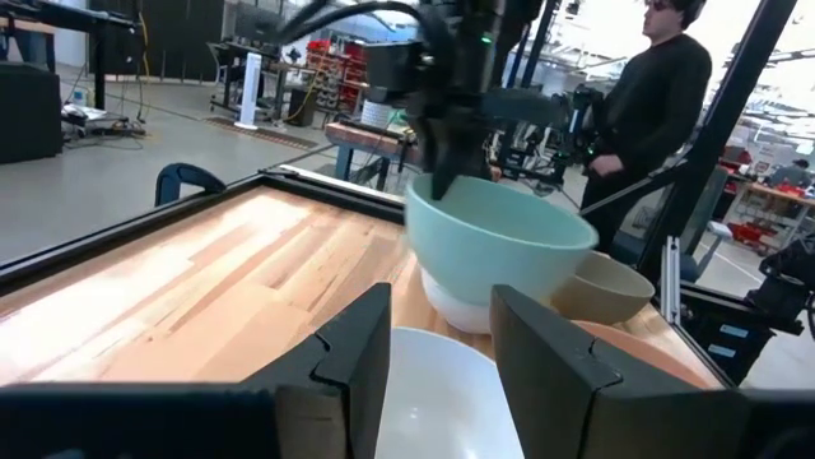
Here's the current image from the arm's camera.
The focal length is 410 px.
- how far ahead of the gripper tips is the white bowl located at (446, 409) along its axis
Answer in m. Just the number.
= 0.151
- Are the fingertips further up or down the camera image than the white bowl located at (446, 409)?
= up
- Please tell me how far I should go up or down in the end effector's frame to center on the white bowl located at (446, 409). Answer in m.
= 0.176 down
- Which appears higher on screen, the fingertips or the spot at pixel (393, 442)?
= the fingertips
